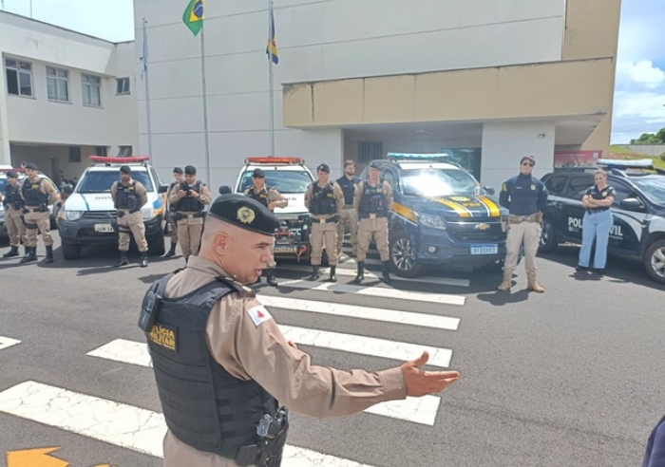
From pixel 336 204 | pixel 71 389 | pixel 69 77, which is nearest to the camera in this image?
pixel 71 389

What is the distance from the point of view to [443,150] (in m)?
19.9

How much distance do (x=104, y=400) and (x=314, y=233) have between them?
4.62 m

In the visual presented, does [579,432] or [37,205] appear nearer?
[579,432]

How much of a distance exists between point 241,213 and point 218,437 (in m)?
0.78

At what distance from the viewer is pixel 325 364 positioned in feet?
14.8

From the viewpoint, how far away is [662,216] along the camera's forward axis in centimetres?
764

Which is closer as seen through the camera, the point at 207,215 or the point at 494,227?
the point at 207,215

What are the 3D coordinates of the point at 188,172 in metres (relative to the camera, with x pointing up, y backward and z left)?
(1.12, -8.36, 2.63)

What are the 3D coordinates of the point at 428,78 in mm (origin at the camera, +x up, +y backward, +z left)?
(4832, -14227, -3000)

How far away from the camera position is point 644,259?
25.9ft

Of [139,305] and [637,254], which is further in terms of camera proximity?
[637,254]

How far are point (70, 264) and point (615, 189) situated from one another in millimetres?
10769

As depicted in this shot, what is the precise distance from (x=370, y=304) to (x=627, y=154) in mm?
50471

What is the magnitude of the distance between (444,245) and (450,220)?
1.36 feet

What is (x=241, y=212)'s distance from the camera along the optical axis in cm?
166

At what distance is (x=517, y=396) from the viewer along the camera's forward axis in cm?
383

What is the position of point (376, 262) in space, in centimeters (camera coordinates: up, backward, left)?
(-60, -952, -92)

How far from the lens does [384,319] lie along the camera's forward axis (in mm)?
5879

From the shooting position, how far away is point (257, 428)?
161 centimetres

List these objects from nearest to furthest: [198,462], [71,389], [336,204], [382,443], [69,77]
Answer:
1. [198,462]
2. [382,443]
3. [71,389]
4. [336,204]
5. [69,77]

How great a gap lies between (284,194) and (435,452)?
6593mm

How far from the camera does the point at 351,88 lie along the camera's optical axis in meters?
15.1
